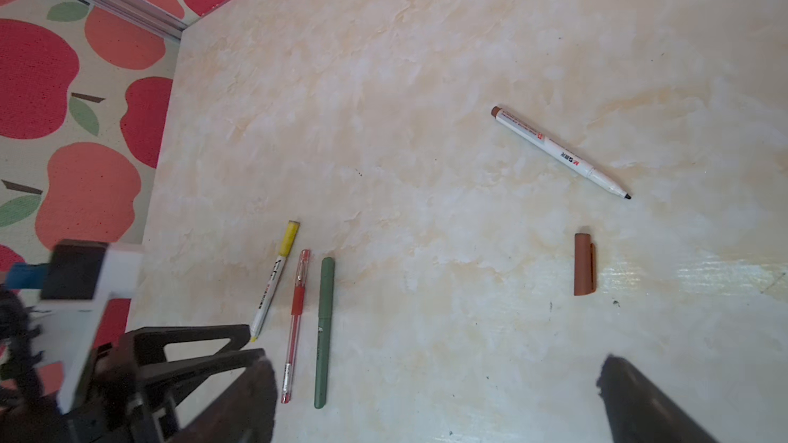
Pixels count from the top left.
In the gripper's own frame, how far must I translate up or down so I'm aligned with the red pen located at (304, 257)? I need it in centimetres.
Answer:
The up/down offset of the red pen located at (304, 257) from the tool axis, in the end effector's frame, is 18.0 cm down.
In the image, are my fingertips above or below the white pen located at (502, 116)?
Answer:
In the image, the fingertips are below the white pen located at (502, 116).
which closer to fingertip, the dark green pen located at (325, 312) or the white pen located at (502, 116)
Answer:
The white pen is the closer one.
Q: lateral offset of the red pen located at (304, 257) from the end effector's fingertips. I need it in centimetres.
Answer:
Best guess: 15.3 cm to the left.
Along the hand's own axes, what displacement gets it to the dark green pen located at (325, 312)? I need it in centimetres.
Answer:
It's 11.6 cm to the left, 20.2 cm down and 21.2 cm forward.
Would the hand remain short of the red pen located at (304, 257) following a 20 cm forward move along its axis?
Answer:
Yes.
